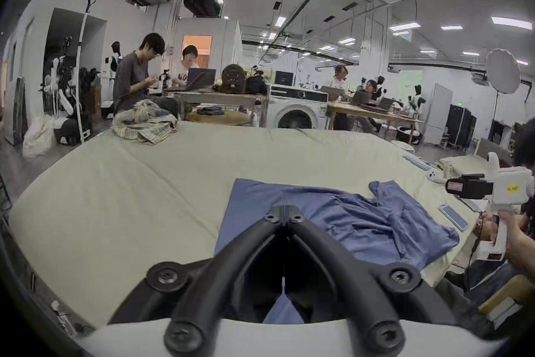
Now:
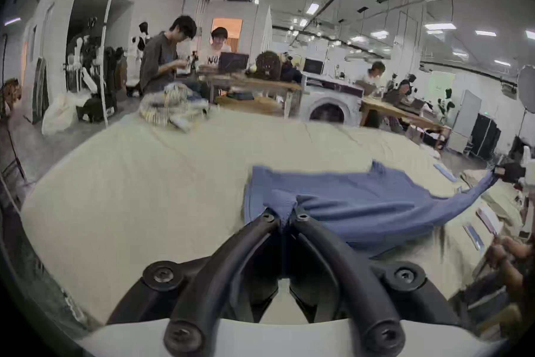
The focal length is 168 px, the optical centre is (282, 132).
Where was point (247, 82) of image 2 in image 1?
[214, 96]
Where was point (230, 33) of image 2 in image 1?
[200, 50]
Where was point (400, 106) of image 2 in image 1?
[369, 106]
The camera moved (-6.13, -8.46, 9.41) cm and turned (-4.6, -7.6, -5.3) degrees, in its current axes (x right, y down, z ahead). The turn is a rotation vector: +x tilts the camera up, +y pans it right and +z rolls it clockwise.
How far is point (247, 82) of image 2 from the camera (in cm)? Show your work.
In image 1: (214, 96)
Lens distortion: small
Corrected for the turn = (214, 96) rotated by (4.6, 7.6, 5.3) degrees = (242, 78)
Parallax in x = 242 − 247 = -5 px, too small to triangulate
Depth ≈ 135.8 cm
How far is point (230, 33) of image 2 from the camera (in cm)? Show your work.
In image 1: (200, 50)
Lens distortion: too large to triangulate
Depth ≈ 506.8 cm
